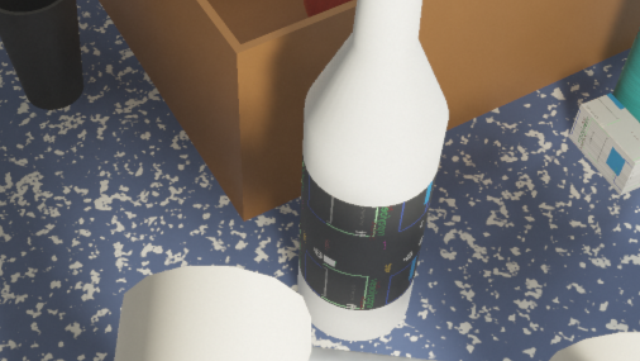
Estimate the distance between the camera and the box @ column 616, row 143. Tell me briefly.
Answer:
Looks like 28.0 inches.
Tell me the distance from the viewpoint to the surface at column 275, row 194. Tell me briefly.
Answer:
I'd estimate 27.5 inches.
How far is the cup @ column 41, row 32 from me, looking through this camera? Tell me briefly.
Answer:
The cup @ column 41, row 32 sits about 27.0 inches away.
